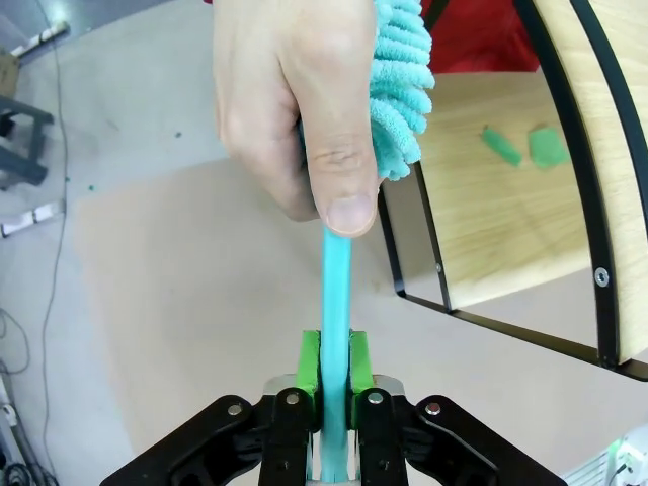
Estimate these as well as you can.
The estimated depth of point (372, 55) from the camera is ten centimetres.
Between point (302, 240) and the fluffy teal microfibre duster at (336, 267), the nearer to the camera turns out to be the fluffy teal microfibre duster at (336, 267).
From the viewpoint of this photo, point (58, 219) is one hundred twenty-six centimetres away.
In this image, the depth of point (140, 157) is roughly one hundred thirty-three centimetres.
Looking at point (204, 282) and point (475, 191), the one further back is point (204, 282).
